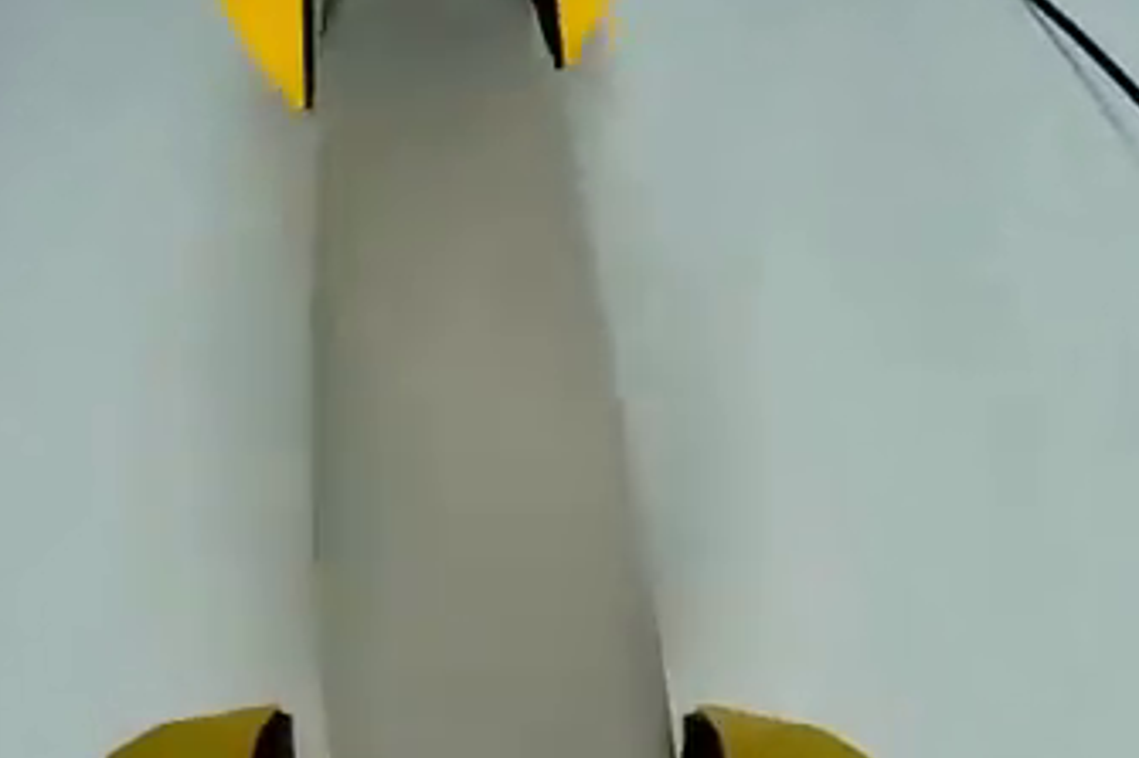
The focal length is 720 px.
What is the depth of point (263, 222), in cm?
17.5
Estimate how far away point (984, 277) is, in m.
0.17
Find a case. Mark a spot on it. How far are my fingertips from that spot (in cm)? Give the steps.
Where the fingertips would meet: pixel (550, 691), depth ≈ 12.8 cm
Case: pixel (460, 470), depth ≈ 11.3 cm
Ahead = object depth - fingertip depth = 11.3 - 12.8 = -1.5 cm
Right of the fingertips ≈ -1.6 cm
Down from the fingertips ≈ -4.4 cm
Distance = √(ahead² + right² + down²) = √((-1.5)² + (-1.6)² + (-4.4)²) = 4.9 cm
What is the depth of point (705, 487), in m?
0.15
